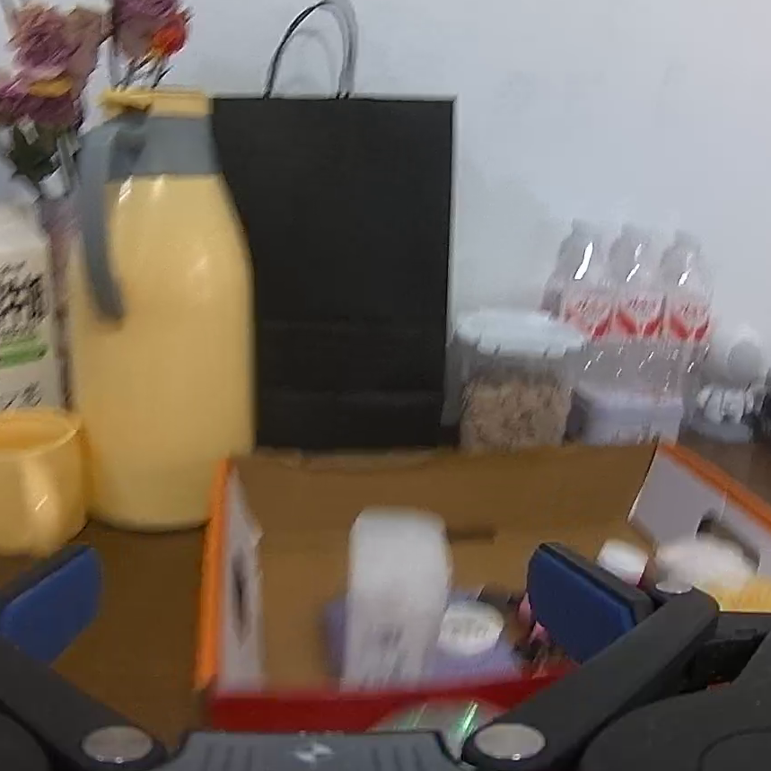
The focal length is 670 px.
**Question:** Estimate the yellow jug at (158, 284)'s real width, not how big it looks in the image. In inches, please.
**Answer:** 5.2 inches

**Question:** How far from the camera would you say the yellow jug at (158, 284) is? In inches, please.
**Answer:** 17.0 inches

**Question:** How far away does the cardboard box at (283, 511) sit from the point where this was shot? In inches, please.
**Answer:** 17.7 inches

